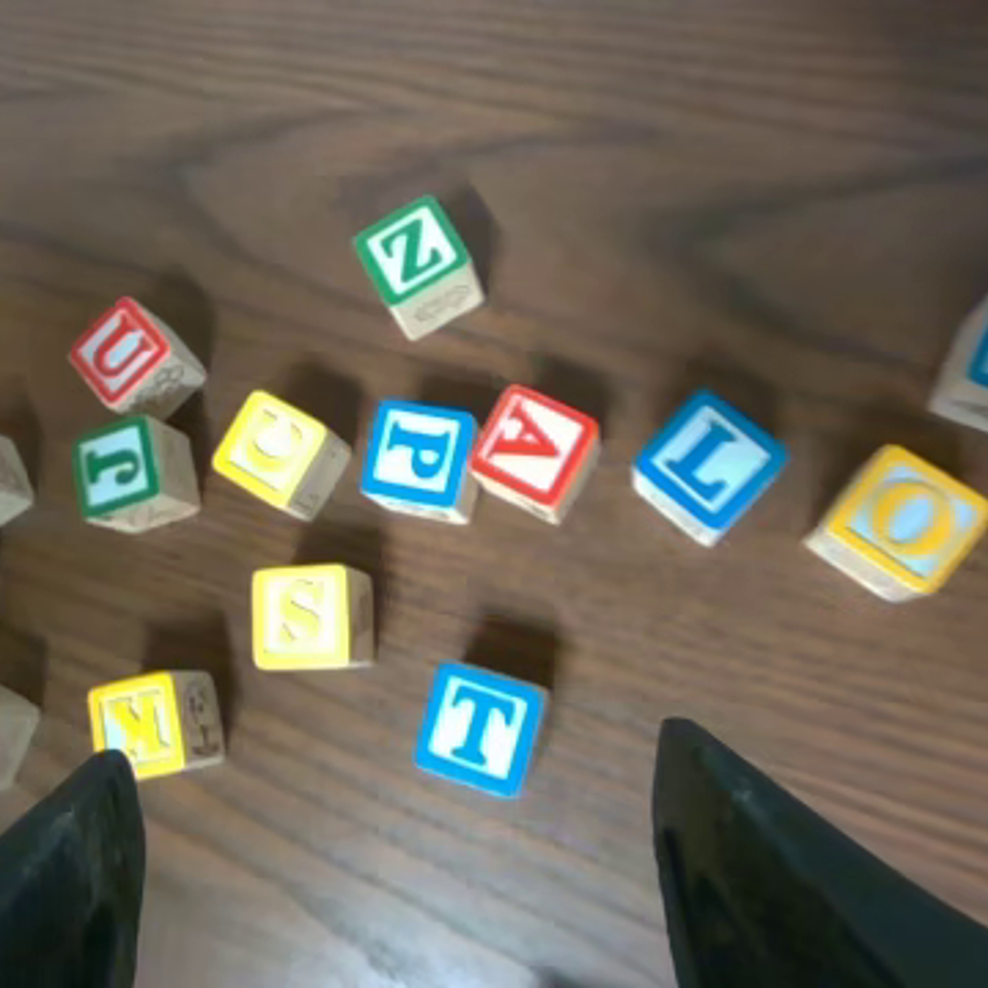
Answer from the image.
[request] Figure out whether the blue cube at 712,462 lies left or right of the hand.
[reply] right
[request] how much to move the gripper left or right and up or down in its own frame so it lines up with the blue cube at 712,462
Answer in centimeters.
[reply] 9.4 cm right, then 2.4 cm down
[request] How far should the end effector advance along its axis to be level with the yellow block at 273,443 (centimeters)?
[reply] 19.3 cm
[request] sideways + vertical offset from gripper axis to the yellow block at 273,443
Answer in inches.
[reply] 1.3 in left, then 1.3 in down
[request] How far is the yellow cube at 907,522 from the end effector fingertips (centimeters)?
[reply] 19.6 cm
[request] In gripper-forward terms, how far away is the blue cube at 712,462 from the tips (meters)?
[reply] 0.156 m
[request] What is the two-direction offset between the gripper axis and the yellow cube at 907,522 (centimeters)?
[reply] 13.8 cm right, then 3.2 cm down
